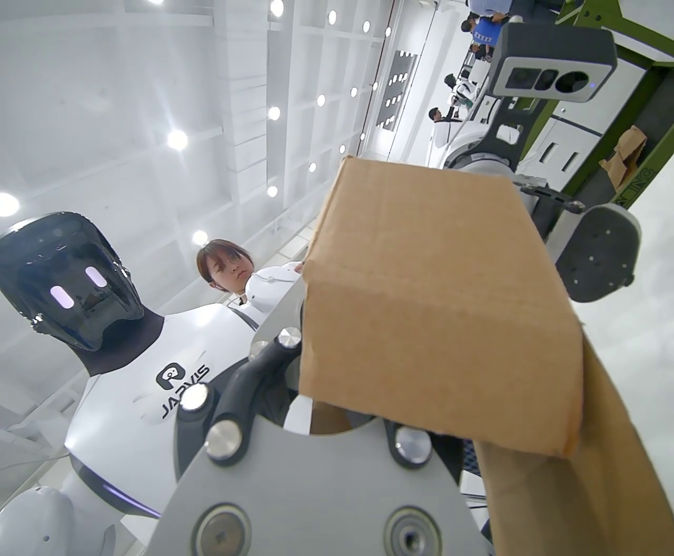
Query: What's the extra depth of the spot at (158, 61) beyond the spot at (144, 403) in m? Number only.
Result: 2.47
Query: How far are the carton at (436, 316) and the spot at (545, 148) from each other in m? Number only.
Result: 1.39
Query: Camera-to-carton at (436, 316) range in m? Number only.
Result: 0.06
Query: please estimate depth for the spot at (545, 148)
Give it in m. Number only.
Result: 1.00
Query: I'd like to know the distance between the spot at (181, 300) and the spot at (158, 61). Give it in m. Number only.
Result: 3.32
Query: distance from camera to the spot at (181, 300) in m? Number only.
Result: 4.18
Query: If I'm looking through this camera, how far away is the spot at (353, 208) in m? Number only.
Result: 0.09
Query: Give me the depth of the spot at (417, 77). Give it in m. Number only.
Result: 5.15
